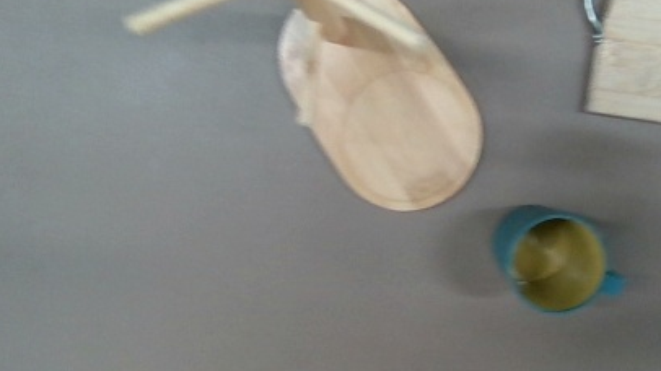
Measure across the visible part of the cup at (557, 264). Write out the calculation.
Real span ≈ 10.3 cm
Endpoints: (524, 205), (580, 306)
Span in pixels = √((580 − 524)² + (306 − 205)²) = 115 px
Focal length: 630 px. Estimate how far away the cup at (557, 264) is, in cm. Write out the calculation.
Depth = focal length × real span / span in pixels = 630 × 10.3 / 115 = 56.4 cm
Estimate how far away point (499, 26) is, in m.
0.576
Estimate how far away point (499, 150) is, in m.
0.592
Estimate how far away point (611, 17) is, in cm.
55.9
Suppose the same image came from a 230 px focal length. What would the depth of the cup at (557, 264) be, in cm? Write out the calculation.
Depth = focal length × real span / span in pixels = 230 × 10.3 / 115 = 20.6 cm
